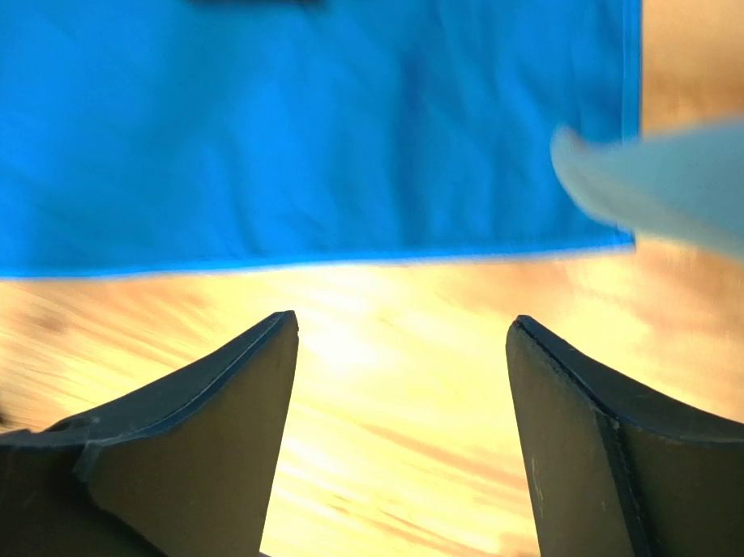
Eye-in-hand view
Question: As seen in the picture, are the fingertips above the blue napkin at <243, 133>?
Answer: no

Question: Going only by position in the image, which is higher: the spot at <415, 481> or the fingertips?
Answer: the fingertips

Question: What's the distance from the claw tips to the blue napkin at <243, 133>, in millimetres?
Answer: ~228 millimetres

